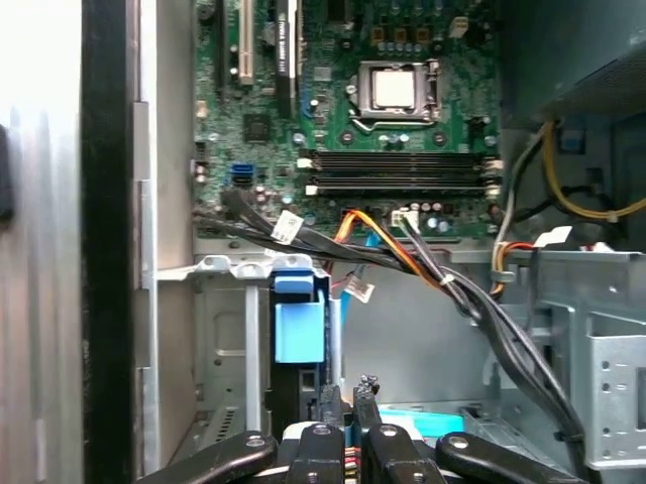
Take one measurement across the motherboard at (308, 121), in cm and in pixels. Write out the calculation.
Real span: about 24.4 cm
Edge pixels: (196, 121), (498, 121)
Apparent span = 498 - 196 = 302 px
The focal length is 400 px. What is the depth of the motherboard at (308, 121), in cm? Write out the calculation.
Distance from the camera = focal length * real span / apparent span = 400 * 24.4 / 302 = 32.3 cm
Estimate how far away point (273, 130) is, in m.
0.31
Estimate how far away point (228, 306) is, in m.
0.33
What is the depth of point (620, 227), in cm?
32.3
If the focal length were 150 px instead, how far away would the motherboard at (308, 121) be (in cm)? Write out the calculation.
Distance from the camera = focal length * real span / apparent span = 150 * 24.4 / 302 = 12.1 cm
